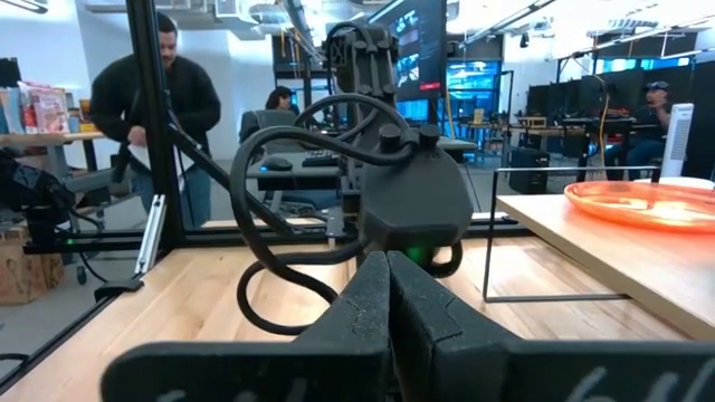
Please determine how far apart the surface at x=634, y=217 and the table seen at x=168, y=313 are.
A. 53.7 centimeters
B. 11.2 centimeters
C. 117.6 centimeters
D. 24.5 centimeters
A. 53.7 centimeters
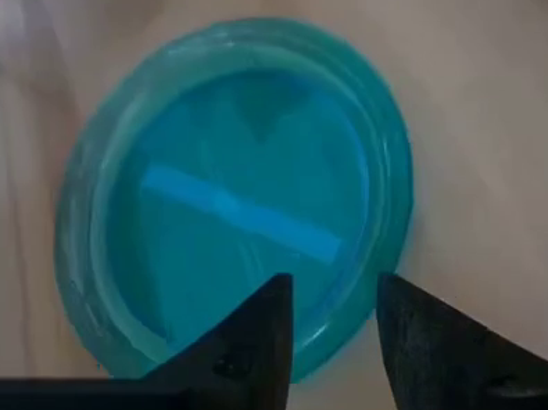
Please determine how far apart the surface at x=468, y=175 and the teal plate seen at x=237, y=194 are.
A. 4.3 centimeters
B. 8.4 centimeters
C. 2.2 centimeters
B. 8.4 centimeters
